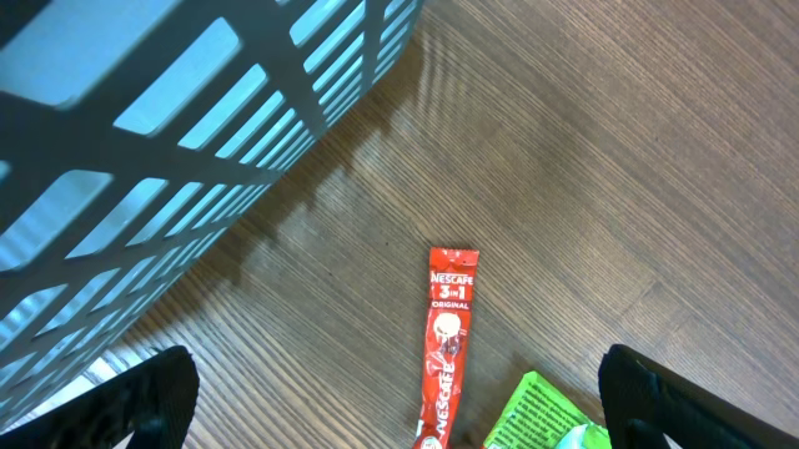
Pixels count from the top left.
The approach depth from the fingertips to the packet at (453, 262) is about 17.4 centimetres.
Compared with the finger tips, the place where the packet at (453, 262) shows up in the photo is higher.
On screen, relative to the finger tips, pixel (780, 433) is lower.
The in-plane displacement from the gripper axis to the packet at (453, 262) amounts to 3.7 centimetres right and 7.7 centimetres down.
